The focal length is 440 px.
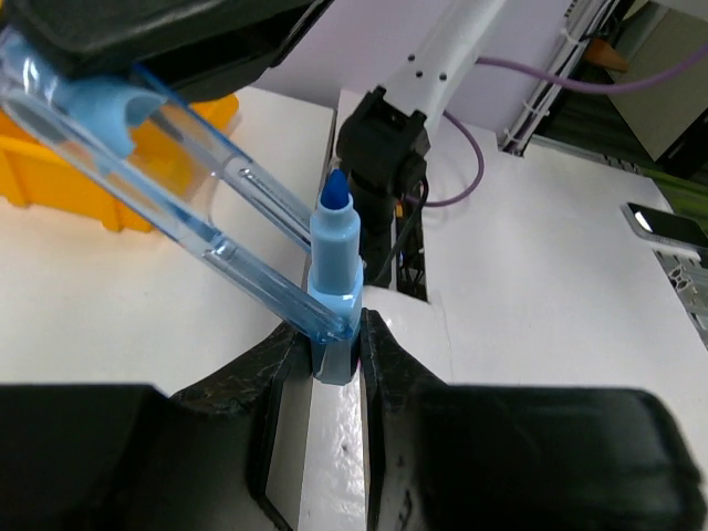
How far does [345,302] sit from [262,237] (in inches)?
15.00

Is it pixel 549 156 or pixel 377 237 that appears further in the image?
pixel 549 156

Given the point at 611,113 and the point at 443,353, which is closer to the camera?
the point at 443,353

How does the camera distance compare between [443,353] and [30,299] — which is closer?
[30,299]

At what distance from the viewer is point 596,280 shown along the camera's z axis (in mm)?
582

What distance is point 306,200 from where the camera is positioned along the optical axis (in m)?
0.53

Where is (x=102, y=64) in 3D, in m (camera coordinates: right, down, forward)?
(-0.038, -0.031, 0.065)

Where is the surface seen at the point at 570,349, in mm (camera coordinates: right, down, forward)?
(247, 91, 492)

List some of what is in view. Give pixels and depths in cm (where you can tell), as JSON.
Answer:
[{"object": "clear cap", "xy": [166, 176]}, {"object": "blue marker", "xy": [333, 239], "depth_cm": 9.5}]

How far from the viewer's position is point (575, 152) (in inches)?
31.51

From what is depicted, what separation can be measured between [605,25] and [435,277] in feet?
1.63

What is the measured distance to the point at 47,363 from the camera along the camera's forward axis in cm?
33.2

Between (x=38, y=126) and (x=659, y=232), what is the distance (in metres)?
0.81

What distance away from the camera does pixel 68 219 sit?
419mm

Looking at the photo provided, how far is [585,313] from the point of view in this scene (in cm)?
53.6

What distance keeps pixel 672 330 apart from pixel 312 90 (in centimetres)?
62.3

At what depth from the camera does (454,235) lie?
1.855 feet

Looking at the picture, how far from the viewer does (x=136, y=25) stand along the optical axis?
0.07 meters
